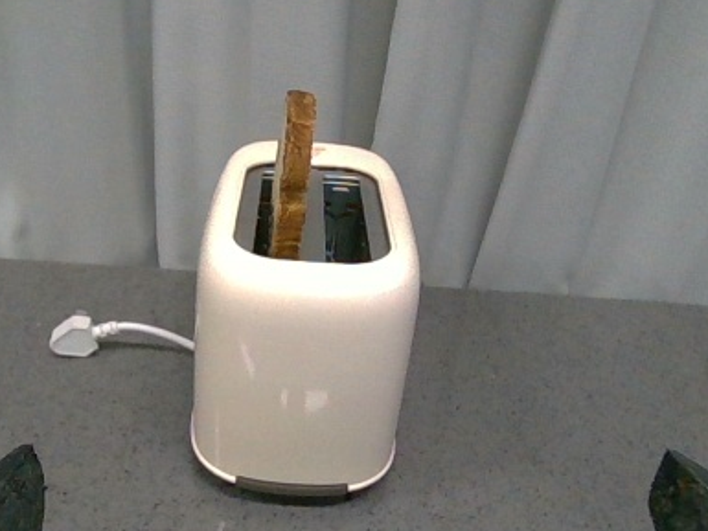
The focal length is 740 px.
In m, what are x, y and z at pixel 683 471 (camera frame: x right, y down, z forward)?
(0.042, 0.027, 0.097)

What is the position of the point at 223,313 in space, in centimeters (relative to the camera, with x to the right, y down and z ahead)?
(-7.2, 2.6, 39.8)

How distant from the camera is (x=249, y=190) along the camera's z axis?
1.596 ft

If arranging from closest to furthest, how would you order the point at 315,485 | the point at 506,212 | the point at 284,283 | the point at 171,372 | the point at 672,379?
the point at 284,283 → the point at 315,485 → the point at 171,372 → the point at 672,379 → the point at 506,212

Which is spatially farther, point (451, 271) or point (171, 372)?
point (451, 271)

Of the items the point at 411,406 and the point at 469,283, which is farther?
the point at 469,283

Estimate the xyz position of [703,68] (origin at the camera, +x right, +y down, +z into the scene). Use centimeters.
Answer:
(28.2, -15.8, 64.8)

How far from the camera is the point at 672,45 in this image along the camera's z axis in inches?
25.38

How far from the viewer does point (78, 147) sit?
666 mm

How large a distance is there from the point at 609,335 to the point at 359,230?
1.031 ft

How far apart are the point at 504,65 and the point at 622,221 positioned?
18.6 centimetres

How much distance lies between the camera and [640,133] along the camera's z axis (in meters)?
0.677

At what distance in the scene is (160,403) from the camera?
0.530m

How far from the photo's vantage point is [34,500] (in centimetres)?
9.0

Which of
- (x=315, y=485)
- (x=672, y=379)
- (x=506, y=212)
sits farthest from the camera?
(x=506, y=212)

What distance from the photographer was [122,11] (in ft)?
2.045

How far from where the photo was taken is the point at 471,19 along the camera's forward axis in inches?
24.74

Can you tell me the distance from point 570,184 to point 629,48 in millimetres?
118

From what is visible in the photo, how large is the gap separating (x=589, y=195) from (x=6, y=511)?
2.185 feet

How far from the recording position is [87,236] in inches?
27.91

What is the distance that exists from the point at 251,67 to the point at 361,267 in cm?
30.6

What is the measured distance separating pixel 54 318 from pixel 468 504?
377mm

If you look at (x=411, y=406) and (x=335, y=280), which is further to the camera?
(x=411, y=406)
